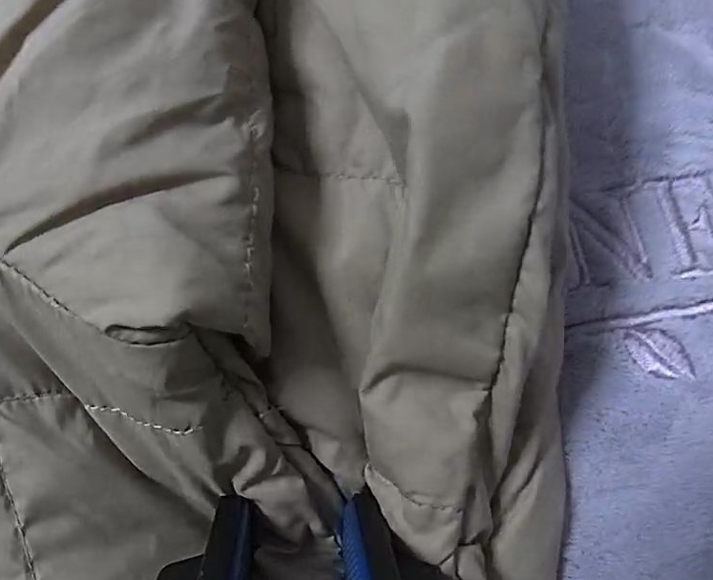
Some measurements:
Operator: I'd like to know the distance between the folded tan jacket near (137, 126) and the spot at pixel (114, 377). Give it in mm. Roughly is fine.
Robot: 49 millimeters
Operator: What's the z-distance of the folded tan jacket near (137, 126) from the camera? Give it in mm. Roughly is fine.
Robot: 106 millimeters
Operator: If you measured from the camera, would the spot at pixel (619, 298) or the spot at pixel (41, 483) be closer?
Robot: the spot at pixel (41, 483)
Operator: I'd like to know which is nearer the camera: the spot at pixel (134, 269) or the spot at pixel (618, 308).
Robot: the spot at pixel (134, 269)
